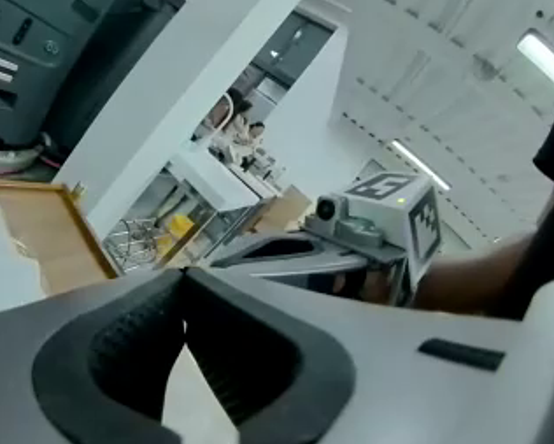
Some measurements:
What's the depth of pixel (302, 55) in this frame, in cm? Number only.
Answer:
569.4
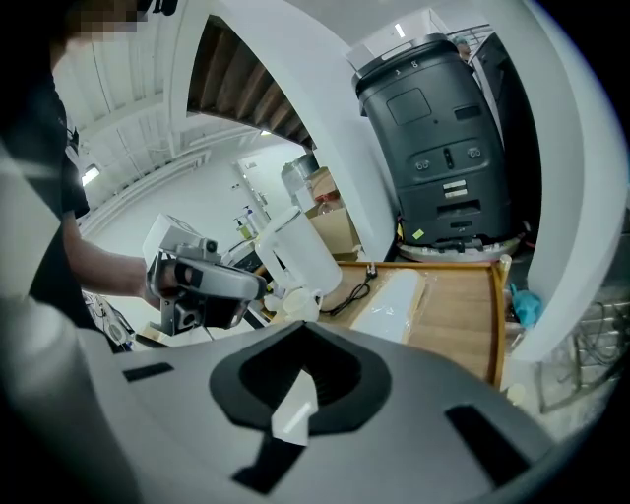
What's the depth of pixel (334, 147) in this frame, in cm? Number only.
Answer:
58.3
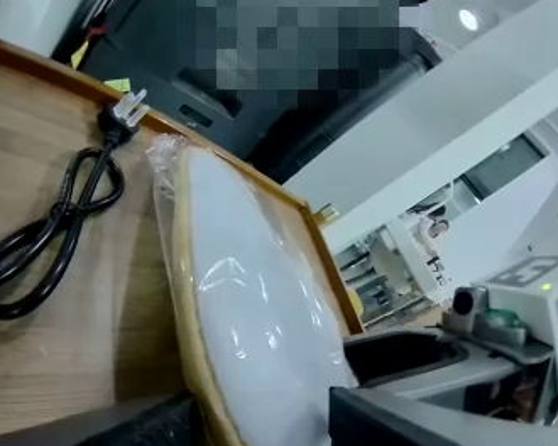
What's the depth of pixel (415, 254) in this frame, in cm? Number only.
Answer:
76.3
